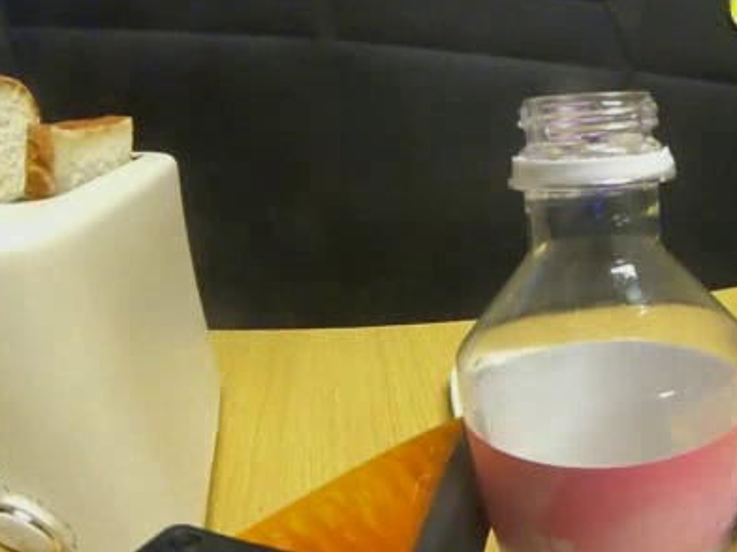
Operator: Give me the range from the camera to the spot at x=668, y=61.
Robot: ~55.4cm.
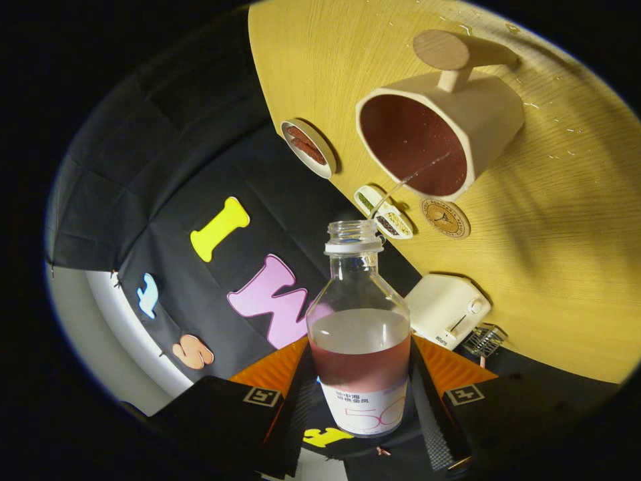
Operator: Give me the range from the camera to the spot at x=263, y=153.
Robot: ~86.4cm.
